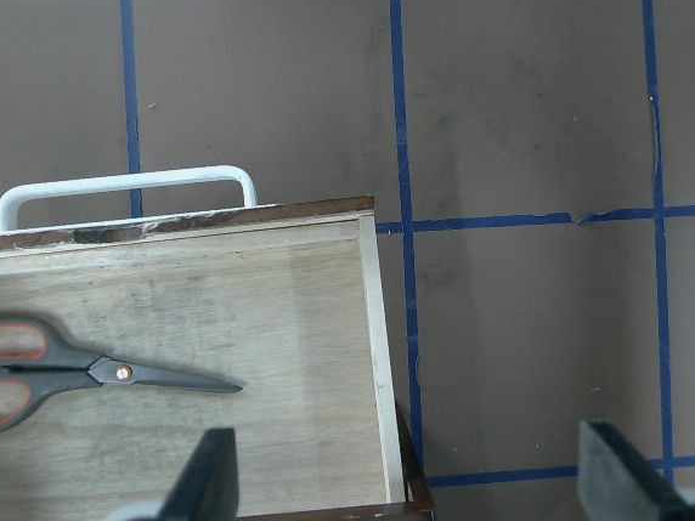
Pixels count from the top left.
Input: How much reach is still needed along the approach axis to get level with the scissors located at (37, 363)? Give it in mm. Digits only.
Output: 214
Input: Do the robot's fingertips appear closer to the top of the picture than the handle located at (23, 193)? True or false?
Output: false
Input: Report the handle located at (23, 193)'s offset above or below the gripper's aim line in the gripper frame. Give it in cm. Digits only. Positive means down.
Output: -6
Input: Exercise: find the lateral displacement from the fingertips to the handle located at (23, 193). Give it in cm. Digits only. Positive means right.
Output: -23
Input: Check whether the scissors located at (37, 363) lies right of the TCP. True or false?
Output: false
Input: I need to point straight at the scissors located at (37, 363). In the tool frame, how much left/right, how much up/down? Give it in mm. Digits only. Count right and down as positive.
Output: -234, 55
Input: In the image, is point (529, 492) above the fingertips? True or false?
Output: false
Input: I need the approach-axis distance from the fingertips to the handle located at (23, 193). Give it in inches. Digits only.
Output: 8
